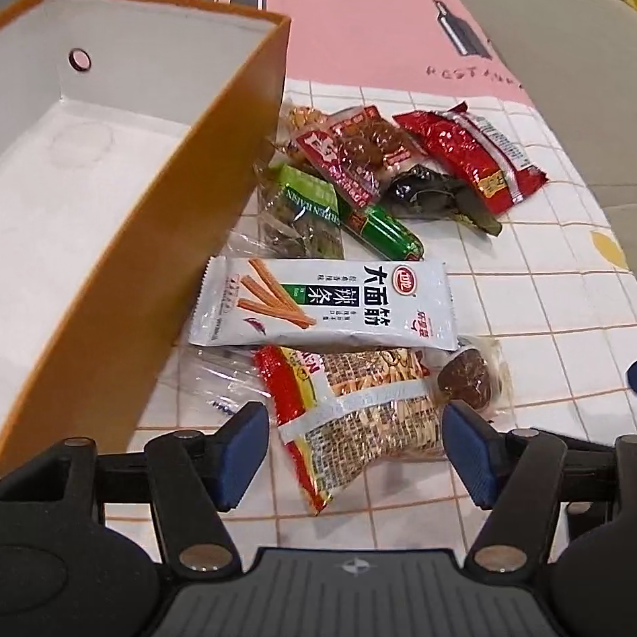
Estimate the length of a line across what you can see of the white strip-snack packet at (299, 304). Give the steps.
Real size ≈ 13.7 cm
Edge pixels: (198, 302), (453, 308)
Size in pixels = √((453 − 198)² + (308 − 302)²) = 255 px
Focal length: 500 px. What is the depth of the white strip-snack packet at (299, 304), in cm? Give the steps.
Distance = focal length × real size ÷ size in pixels = 500 × 13.7 ÷ 255 = 26.9 cm
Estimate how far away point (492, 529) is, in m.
0.07
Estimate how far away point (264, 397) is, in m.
0.26
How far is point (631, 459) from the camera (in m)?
0.08
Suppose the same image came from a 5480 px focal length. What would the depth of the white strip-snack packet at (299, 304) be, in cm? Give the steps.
Distance = focal length × real size ÷ size in pixels = 5480 × 13.7 ÷ 255 = 294.4 cm
